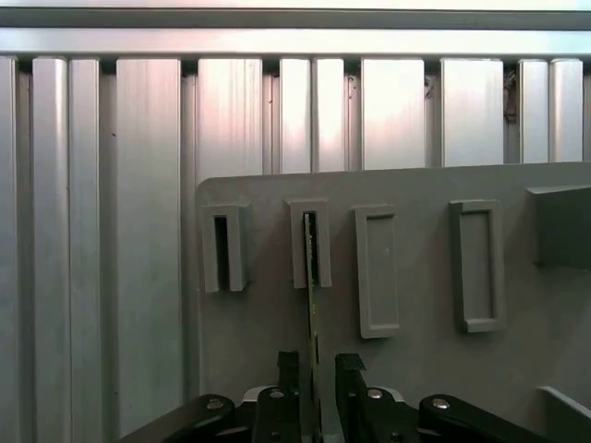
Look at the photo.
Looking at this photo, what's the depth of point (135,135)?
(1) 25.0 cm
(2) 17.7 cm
(2)
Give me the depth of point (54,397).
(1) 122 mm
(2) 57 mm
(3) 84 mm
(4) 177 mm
(4)
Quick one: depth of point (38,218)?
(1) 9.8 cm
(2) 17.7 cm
(2)
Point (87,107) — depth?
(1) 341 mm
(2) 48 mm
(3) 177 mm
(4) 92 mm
(3)
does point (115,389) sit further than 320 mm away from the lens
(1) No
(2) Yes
(1)
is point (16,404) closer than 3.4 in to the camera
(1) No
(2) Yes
(1)
